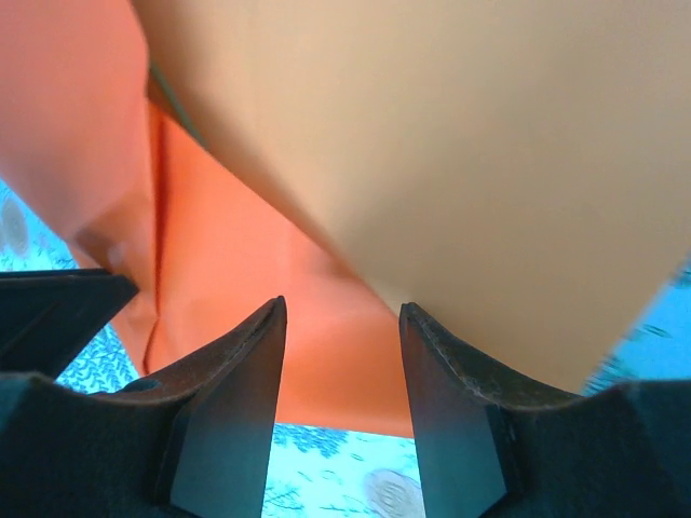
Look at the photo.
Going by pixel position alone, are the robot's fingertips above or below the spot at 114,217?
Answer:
below
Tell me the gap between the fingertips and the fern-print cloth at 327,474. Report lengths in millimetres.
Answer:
90
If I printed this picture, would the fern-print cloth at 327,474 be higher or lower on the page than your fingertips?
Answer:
lower
